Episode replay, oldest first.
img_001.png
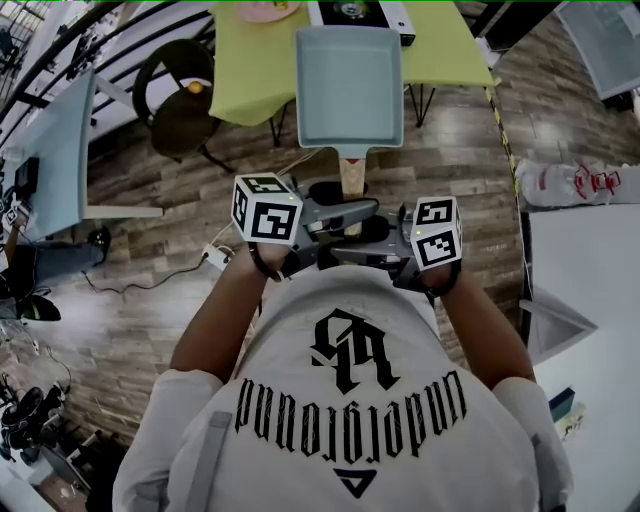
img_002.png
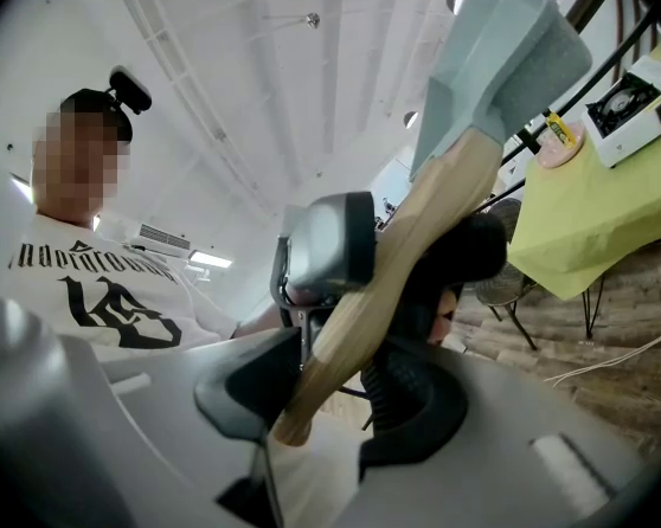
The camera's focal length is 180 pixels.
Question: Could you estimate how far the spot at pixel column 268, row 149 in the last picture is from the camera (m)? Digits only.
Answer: 2.97

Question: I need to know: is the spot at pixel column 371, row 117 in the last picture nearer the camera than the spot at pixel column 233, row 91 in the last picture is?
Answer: No

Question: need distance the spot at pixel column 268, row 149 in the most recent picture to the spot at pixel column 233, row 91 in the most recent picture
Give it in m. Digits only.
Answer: 1.37

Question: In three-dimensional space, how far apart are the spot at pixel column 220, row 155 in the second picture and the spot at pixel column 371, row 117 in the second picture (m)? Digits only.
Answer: 4.83

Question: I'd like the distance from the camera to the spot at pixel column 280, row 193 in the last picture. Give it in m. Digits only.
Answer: 4.34

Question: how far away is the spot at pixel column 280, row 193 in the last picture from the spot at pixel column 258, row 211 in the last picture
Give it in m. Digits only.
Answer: 0.80

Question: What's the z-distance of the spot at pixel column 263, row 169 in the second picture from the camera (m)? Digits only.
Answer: 3.27

